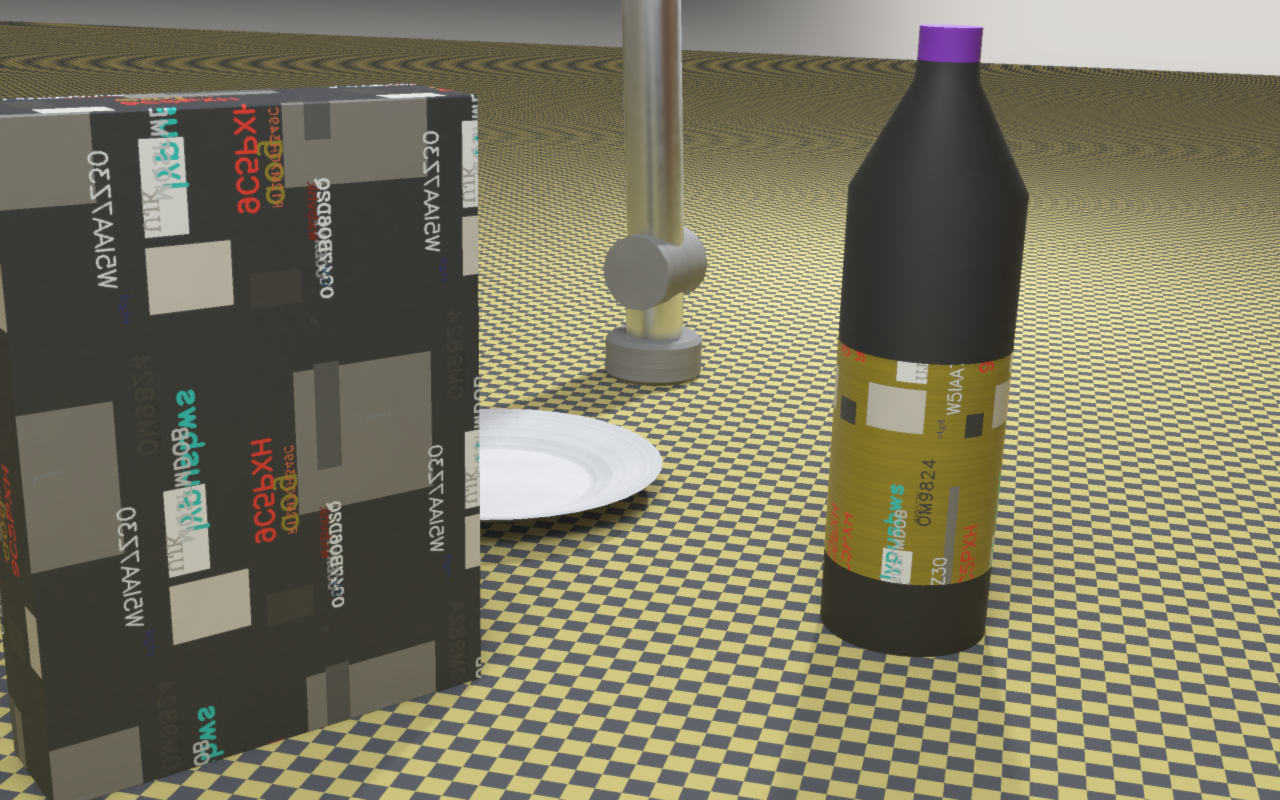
Judging by eye, point (624, 443) is 1.031 m from the camera.
Relative to the camera, the bottle seen at (924, 364) sits at a depth of 0.720 m.
Point (1153, 545) is farther from the camera than point (610, 799) by 0.289 m.
In terms of distance to the camera, between point (308, 498) and point (877, 630) the larger belongs to point (877, 630).
